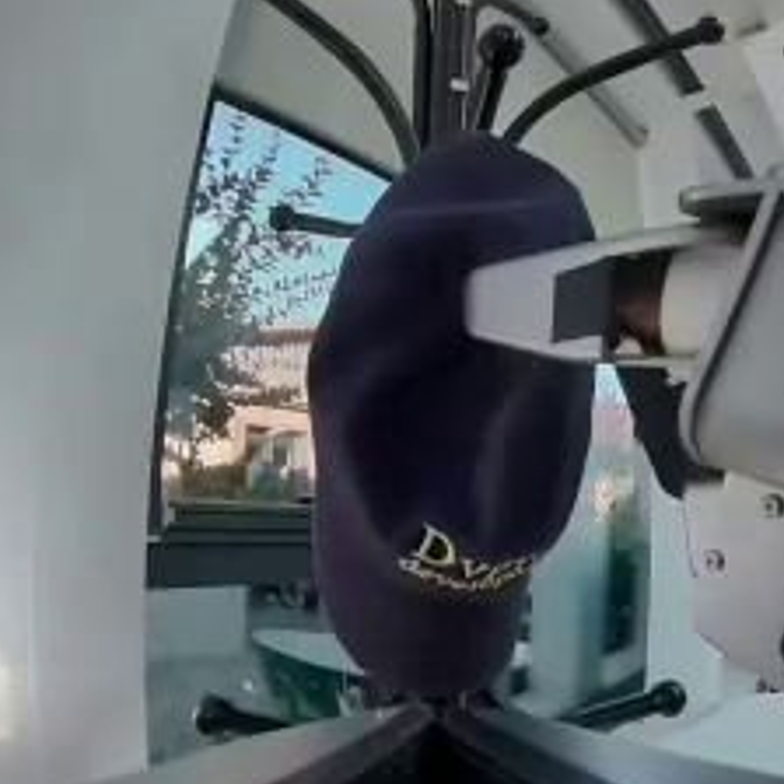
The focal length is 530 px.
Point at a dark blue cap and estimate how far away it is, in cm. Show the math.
Location: (446, 442)
Endpoints: (313, 416), (589, 416)
Span in the image = 589 − 313 = 276 px
Actual span ≈ 10.8 cm
Depth = focal length × actual span / span in the image = 530 × 10.8 / 276 = 20.7 cm
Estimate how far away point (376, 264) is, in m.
0.189
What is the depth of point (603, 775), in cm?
7.3
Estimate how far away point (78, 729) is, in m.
0.351
